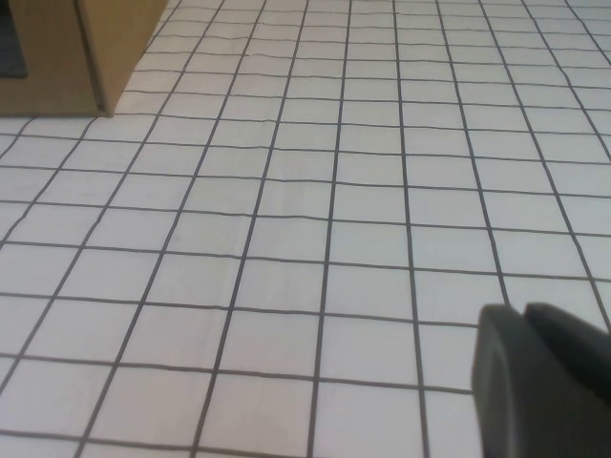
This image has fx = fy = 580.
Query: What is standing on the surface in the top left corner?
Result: a brown, boxy object
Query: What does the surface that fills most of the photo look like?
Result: white with a dark grid, like tiles
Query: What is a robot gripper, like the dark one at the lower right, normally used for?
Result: grasping and holding things
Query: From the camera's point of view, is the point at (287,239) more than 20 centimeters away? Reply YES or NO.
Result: YES
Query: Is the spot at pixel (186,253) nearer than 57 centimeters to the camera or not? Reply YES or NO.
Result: YES
